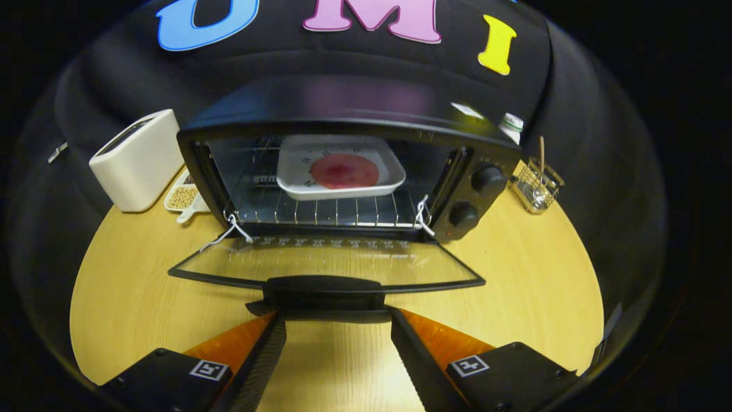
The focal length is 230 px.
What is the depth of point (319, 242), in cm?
29.6
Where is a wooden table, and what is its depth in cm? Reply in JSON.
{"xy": [514, 277], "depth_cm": 26.0}
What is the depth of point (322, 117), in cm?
15.3
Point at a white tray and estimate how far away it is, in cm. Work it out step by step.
Pixel: (305, 173)
Endpoints: (277, 168), (403, 168)
Apparent size = 403 − 277 = 126 px
Actual size ≈ 16.3 cm
Depth = focal length × actual size / apparent size = 230 × 16.3 / 126 = 29.8 cm
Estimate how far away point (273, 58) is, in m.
0.407
